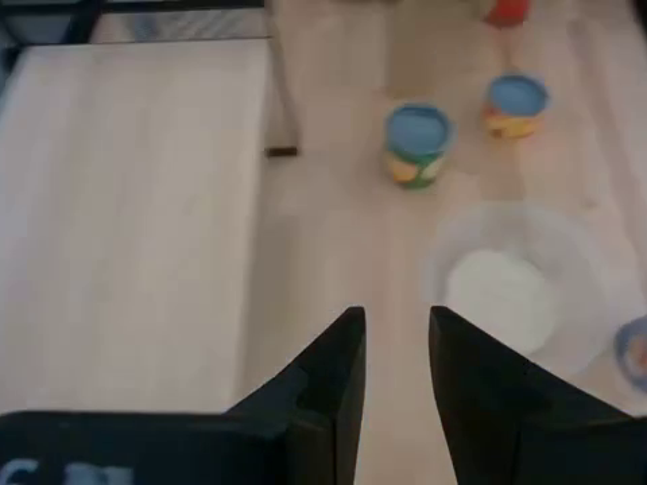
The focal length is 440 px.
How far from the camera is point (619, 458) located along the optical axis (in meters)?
0.04

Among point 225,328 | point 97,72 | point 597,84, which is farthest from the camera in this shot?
point 597,84

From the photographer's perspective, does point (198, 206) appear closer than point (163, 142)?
Yes

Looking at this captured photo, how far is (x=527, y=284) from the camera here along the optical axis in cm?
37.7

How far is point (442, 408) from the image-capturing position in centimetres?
9.0

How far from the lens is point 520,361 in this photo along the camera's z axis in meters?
0.07

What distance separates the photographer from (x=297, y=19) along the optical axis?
1.900 feet

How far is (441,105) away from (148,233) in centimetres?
36.1

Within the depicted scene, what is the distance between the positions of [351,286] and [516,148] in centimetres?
23.9

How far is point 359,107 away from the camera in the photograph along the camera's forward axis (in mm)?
503

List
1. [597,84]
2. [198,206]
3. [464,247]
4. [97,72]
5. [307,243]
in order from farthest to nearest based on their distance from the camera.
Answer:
1. [597,84]
2. [307,243]
3. [464,247]
4. [97,72]
5. [198,206]

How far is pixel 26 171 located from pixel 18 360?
0.13 m

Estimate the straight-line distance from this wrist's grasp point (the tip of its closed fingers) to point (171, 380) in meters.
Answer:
0.16

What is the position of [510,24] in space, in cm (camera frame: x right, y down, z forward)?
(23.9, -27.9, 54.2)

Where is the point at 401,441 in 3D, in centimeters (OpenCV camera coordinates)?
(6.1, 15.7, 33.7)

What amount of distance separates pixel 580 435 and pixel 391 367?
1.098 ft

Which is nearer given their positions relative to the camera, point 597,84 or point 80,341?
point 80,341

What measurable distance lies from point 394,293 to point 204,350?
0.676 ft

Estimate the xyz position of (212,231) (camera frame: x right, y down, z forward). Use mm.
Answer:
(-67, -7, 273)

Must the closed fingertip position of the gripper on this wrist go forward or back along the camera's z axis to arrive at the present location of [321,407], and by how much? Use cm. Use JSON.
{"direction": "back", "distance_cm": 4.9}

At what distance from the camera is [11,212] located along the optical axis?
28.8cm

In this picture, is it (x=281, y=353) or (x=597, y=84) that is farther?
(x=597, y=84)

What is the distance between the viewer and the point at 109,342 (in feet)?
0.79

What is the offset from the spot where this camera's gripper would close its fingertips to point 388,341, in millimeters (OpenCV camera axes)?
(39, 66, 268)

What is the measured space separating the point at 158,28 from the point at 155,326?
0.30 meters

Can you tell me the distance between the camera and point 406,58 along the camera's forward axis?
20.92 inches

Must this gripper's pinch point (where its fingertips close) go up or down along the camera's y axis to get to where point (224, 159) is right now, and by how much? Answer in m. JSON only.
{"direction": "up", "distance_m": 0.076}
